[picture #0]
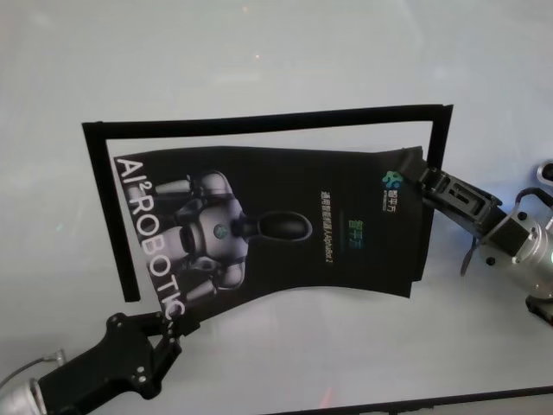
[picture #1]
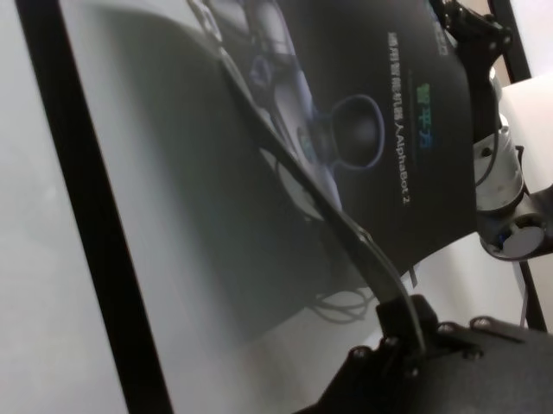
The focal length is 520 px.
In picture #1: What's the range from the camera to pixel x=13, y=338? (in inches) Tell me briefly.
The camera is separated from pixel x=13, y=338 by 5 inches.
